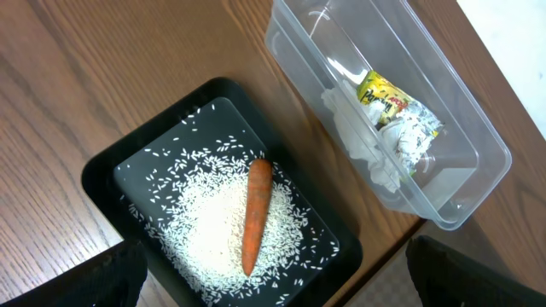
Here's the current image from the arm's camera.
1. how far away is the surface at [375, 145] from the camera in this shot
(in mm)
about 288 mm
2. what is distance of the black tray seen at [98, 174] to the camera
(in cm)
about 29.2 cm
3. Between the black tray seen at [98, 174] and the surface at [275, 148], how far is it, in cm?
about 19.6 cm
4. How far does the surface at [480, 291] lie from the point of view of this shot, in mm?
about 62 mm
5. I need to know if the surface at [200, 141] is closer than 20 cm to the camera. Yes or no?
no
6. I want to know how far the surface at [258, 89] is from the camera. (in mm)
about 353 mm
